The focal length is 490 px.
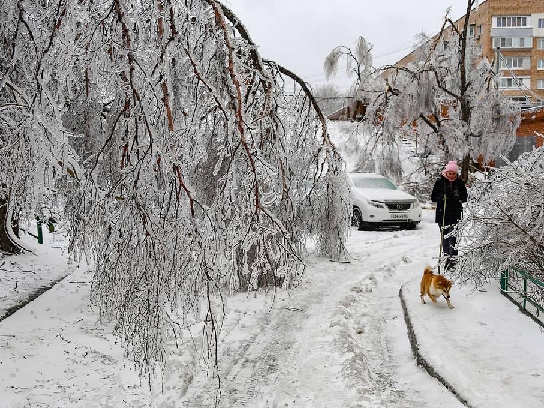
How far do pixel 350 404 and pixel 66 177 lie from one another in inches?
125

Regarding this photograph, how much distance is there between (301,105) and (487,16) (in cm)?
4470

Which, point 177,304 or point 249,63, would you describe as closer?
point 177,304

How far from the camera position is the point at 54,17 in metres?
3.26

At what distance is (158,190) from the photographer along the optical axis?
2.82 metres

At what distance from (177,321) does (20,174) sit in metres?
3.30

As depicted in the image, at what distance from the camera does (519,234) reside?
565 cm

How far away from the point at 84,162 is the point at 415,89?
1519cm

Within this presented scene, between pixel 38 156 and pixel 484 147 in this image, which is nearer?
pixel 38 156

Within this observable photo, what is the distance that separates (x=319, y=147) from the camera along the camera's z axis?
6.18 m

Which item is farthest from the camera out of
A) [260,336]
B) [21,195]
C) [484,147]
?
[484,147]

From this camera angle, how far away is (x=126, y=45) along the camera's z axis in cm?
294

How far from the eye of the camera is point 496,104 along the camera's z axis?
54.5 ft

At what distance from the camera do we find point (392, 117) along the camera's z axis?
16867 millimetres

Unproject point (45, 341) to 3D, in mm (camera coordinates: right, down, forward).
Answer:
(-2398, 1450, 5225)

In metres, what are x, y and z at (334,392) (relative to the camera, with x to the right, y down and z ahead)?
(0.52, 1.57, 4.08)

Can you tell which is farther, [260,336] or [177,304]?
[260,336]

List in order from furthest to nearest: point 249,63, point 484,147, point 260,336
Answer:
point 484,147 → point 260,336 → point 249,63

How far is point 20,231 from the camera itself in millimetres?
9845

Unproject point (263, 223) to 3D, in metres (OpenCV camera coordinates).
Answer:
(-0.05, 0.12, 3.00)

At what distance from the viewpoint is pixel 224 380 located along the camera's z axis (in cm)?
446

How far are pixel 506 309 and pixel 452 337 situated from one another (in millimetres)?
1191

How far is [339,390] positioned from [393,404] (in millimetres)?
450
